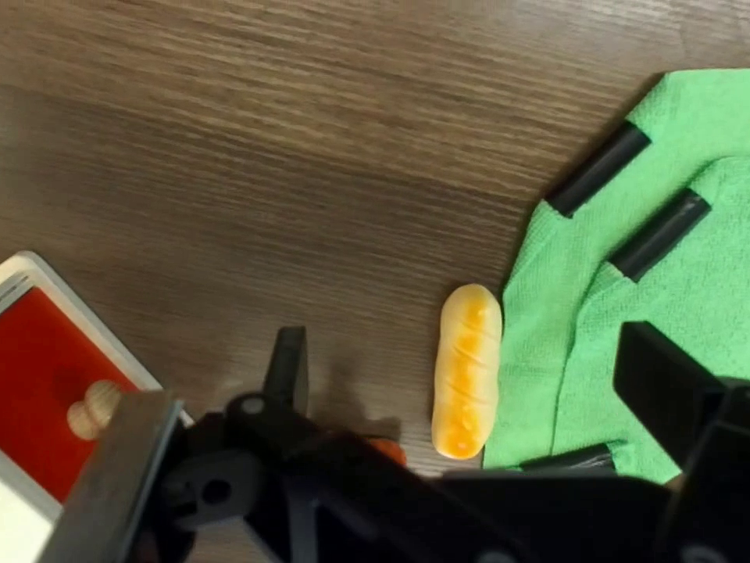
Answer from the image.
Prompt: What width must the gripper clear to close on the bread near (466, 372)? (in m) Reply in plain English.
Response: The real-world width of the bread near (466, 372) is close to 0.033 meters.

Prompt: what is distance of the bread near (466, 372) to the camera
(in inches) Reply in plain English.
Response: Relative to the camera, the bread near (466, 372) sits at a depth of 11.5 inches.

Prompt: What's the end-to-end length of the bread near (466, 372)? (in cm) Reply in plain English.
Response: At its longest, the bread near (466, 372) measures roughly 9.6 centimeters.

